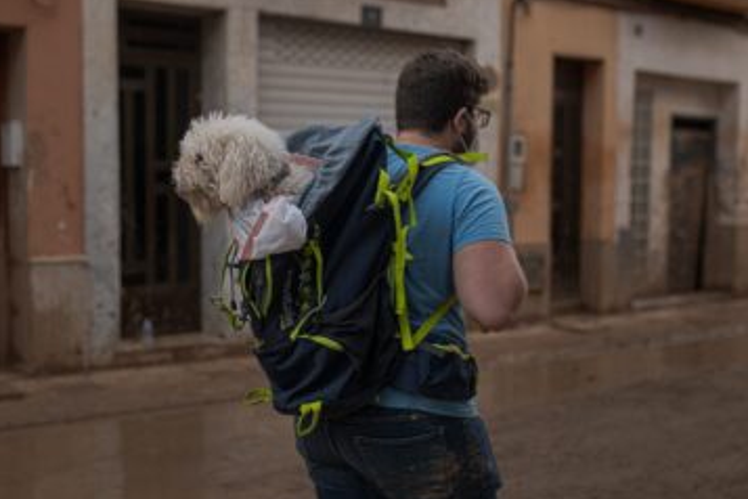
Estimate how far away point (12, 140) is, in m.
7.766
